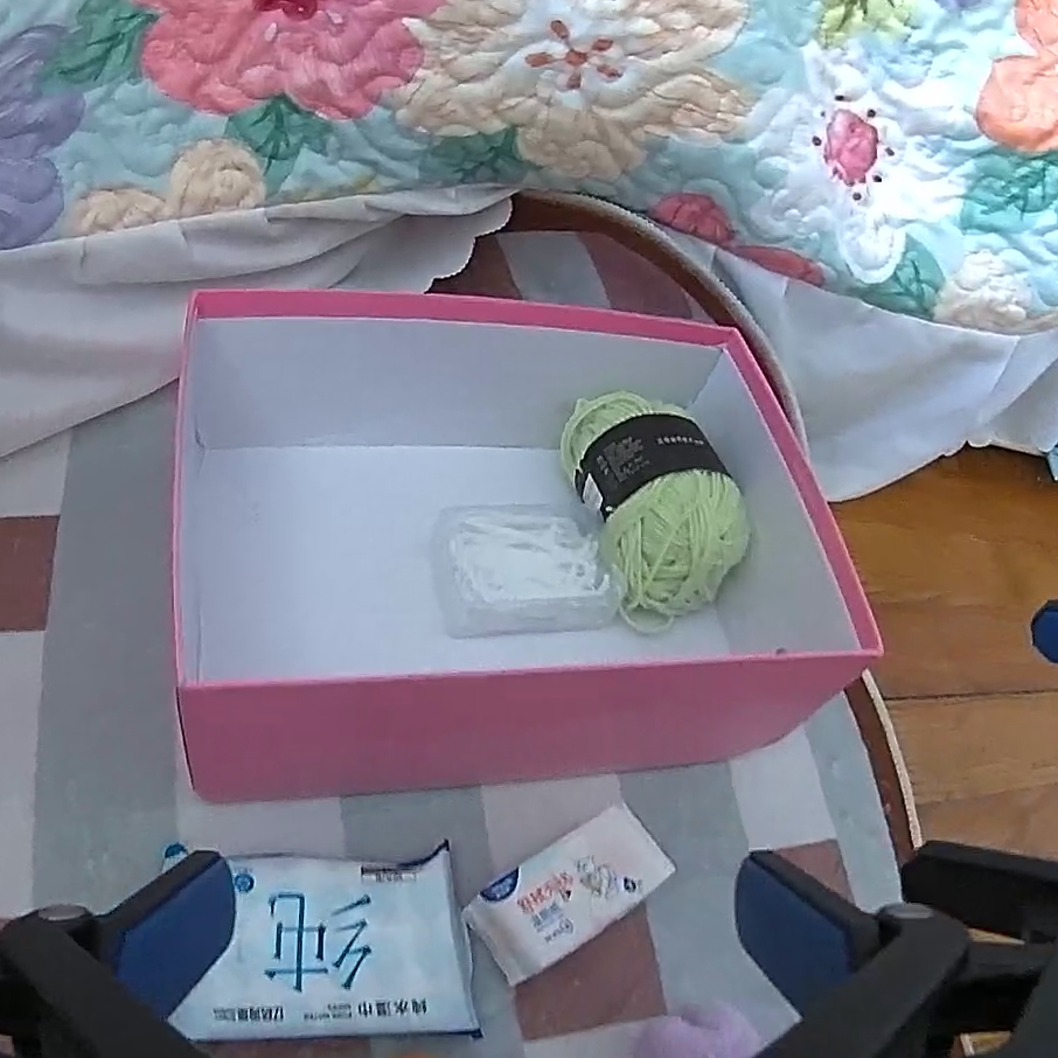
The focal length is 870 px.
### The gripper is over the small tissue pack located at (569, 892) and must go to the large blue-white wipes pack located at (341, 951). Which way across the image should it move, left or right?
left

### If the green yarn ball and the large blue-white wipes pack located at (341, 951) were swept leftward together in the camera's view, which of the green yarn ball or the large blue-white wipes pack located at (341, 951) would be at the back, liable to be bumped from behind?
the green yarn ball

